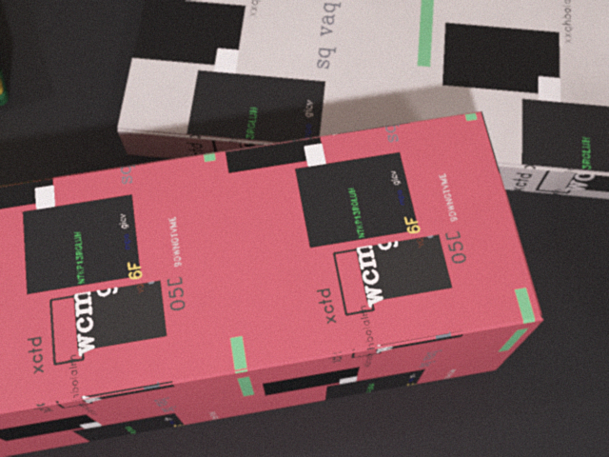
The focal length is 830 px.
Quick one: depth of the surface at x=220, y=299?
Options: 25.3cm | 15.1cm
25.3cm

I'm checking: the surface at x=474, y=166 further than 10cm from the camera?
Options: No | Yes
Yes

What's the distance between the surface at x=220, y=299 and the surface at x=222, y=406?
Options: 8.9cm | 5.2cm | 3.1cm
5.2cm

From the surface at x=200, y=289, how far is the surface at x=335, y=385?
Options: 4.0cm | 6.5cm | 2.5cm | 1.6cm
6.5cm

